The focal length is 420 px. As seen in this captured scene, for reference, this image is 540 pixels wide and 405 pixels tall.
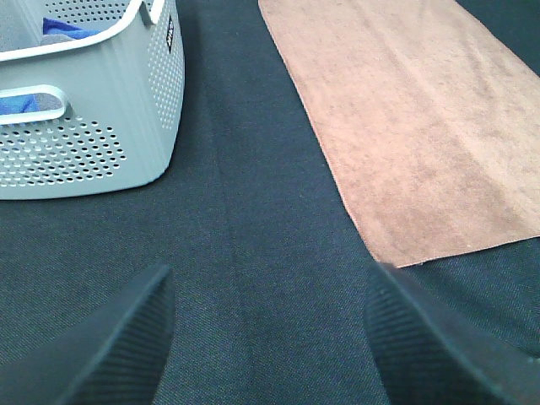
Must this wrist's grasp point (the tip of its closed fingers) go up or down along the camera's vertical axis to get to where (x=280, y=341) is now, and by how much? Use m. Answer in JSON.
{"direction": "down", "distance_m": 0.102}

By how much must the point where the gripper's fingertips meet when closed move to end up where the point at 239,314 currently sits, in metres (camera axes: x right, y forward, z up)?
(-0.026, 0.251, -0.084)

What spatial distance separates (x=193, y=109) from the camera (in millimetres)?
555

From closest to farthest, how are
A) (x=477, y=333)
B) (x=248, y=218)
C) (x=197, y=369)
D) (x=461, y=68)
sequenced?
(x=477, y=333) < (x=197, y=369) < (x=248, y=218) < (x=461, y=68)

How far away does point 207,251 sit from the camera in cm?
41.5

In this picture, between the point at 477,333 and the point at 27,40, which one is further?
the point at 27,40

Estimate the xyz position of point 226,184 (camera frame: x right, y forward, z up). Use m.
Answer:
(-0.048, 0.470, 0.000)

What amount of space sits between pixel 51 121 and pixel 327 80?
361 mm

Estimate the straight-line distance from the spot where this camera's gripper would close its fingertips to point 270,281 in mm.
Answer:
277

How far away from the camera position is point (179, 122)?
0.519 m

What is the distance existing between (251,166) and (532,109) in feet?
1.195

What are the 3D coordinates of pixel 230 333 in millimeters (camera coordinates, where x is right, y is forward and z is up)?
(-33, 361, -129)

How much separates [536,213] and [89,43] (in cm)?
44.3

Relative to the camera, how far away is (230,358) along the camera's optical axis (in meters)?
0.348

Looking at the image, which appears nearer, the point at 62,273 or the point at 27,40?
the point at 62,273

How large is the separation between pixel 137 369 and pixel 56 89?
1.028 feet

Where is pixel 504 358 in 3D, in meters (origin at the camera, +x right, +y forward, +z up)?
(0.041, 0.073, -0.030)

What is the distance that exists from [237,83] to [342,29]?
208mm

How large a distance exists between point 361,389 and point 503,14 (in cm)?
63.4

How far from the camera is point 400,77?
1.915 ft

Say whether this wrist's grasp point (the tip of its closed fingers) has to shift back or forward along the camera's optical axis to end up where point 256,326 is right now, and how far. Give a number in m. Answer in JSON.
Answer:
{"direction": "forward", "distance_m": 0.244}

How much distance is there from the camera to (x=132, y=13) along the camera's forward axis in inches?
13.72

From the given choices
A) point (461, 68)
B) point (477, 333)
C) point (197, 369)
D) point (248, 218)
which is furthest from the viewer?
point (461, 68)

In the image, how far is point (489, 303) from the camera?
37.0cm

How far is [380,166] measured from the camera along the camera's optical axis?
1.573 ft

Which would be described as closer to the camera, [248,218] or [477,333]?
[477,333]

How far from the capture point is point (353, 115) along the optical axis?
0.537 meters
